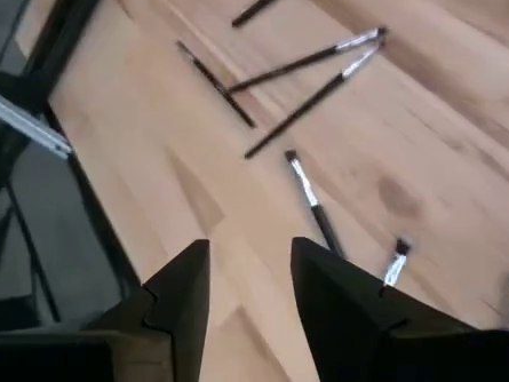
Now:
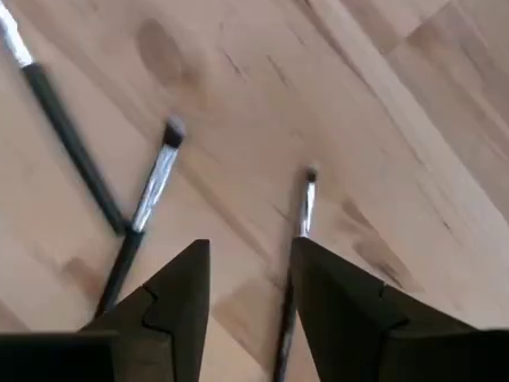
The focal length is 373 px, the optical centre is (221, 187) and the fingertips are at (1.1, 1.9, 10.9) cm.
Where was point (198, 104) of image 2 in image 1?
[421, 228]
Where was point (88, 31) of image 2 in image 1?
[349, 186]
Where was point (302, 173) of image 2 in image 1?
[507, 278]
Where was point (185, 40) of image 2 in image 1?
[411, 190]
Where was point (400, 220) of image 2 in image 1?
out of view
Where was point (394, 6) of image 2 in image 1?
out of view
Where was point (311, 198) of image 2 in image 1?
out of view
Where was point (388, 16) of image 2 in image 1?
out of view
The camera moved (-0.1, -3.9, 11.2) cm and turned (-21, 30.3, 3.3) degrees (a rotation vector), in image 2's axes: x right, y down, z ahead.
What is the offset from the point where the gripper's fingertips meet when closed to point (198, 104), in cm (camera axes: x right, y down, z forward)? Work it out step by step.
Match in image 1: (421, 228)
Lens distortion: small, but the point shifts too little to triangulate reliably
Estimated depth ~ 15.6 cm
Right of the camera = (x - centre x) * depth / focal length = (198 - 221) * 15.6 / 373 = -1.0 cm
Down from the camera = (y - centre y) * depth / focal length = (104 - 187) * 15.6 / 373 = -3.5 cm
Offset = (right, down, depth) - fingertips = (-1.0, -3.5, 15.6) - (1.1, 1.9, 10.9) = (-2.1, -5.4, 4.7) cm
Would closing now pinch that exact spot? no
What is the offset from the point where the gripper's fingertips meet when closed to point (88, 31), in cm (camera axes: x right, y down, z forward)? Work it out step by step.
Match in image 1: (349, 186)
Lens distortion: small
Without the rotation = (349, 186) rotated by (21, -30.3, -3.3) degrees = (141, 40)
Disparity in x = 141 - 88 = 53 px
Pixels from centre = 141 - 221 = -80 px
Depth = (focal length * move right - pixels from centre * move ahead) / disparity = (373 * (-0.1) - (-80) * 11.2) / 53 = (-37.3 - (-896)) / 53 = 858.7 / 53 = 16.2 cm
Right of the camera = (x - centre x) * depth / focal length = (88 - 221) * 16.2 / 373 = -5.8 cm
Down from the camera = (y - centre y) * depth / focal length = (31 - 187) * 16.2 / 373 = -6.8 cm
Offset = (right, down, depth) - fingertips = (-5.8, -6.8, 16.2) - (1.1, 1.9, 10.9) = (-6.9, -8.7, 5.3) cm
Would closing now pinch that exact spot? no
